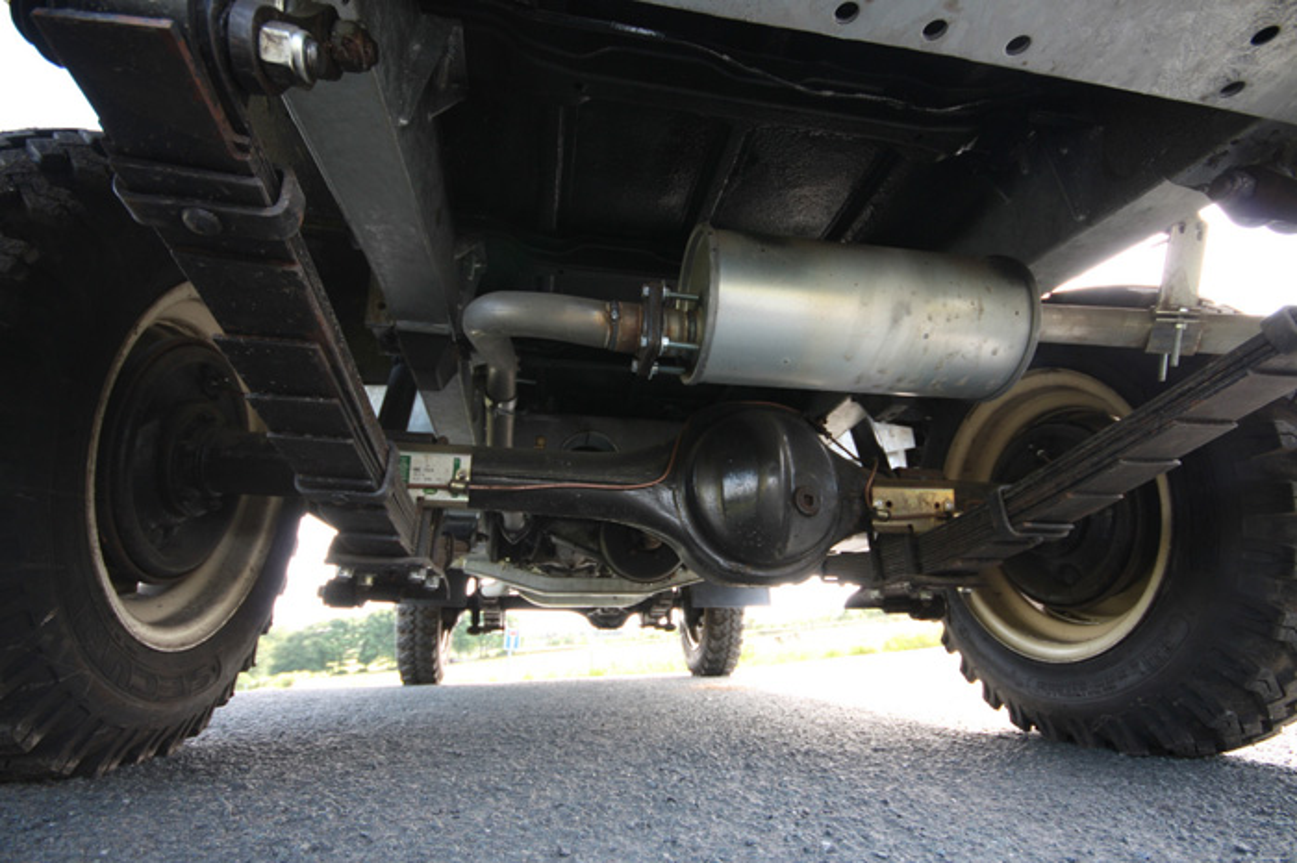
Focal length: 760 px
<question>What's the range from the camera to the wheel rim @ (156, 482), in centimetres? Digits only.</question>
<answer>87.1</answer>
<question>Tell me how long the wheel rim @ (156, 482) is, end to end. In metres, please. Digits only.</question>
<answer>0.407</answer>
